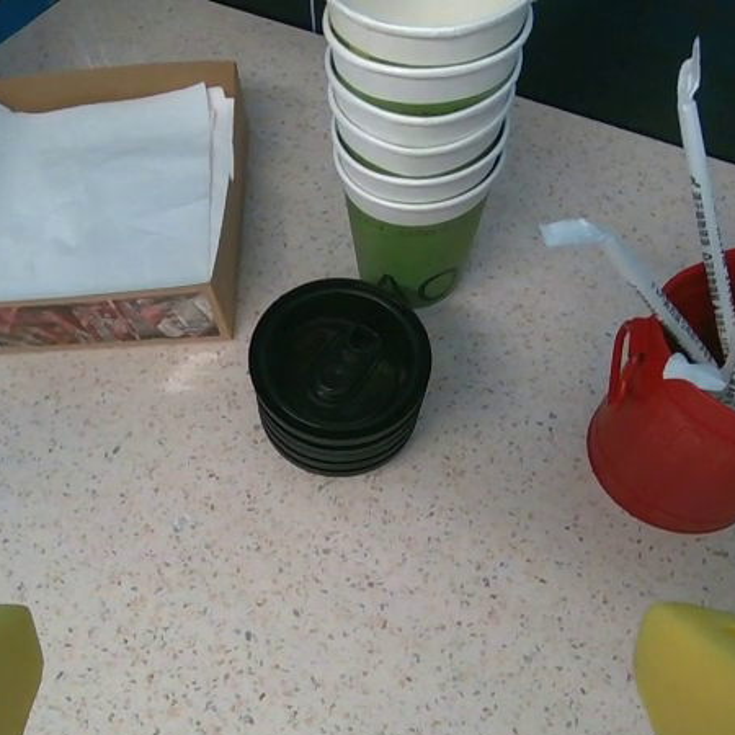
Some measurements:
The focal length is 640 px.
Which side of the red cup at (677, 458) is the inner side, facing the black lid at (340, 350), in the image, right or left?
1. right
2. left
2
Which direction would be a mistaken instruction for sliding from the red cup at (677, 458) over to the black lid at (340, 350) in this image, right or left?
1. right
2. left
1
